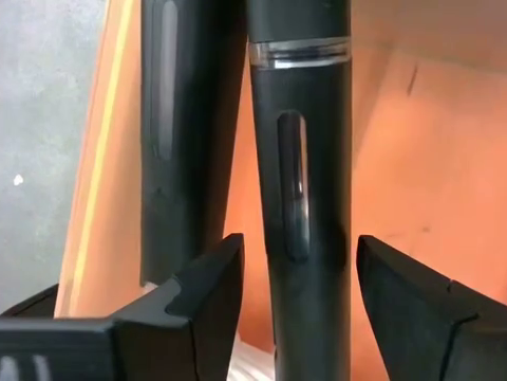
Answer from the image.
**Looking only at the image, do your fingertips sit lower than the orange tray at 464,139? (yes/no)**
Yes

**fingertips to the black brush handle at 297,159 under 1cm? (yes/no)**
No

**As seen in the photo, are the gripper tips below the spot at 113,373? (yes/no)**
No

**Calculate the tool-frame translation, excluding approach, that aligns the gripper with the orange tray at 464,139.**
7.1cm to the right, 2.7cm up

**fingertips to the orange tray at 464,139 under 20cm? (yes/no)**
Yes

